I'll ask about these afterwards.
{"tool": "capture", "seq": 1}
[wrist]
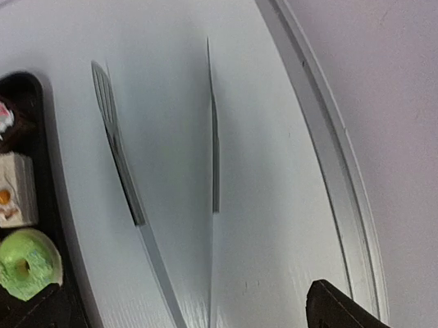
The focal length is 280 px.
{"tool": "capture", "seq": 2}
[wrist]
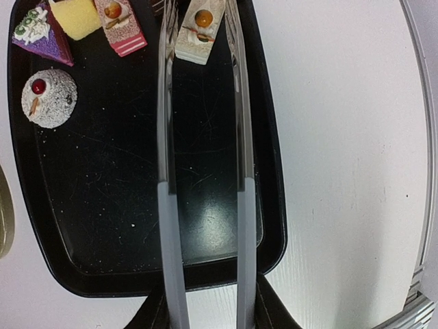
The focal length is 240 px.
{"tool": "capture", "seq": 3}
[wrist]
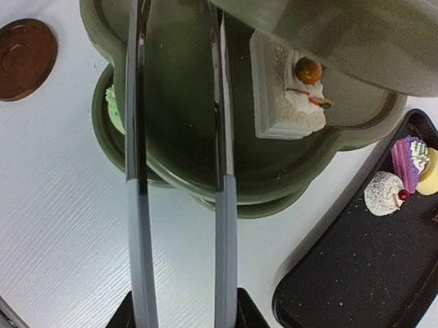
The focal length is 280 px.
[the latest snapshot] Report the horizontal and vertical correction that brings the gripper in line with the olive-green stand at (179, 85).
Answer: Left: 0.4 centimetres, then up: 5.6 centimetres.
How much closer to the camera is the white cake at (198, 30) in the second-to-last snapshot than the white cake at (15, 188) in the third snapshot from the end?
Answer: 5.9 centimetres.
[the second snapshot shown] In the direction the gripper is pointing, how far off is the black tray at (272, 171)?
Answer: Approx. 10.8 centimetres.
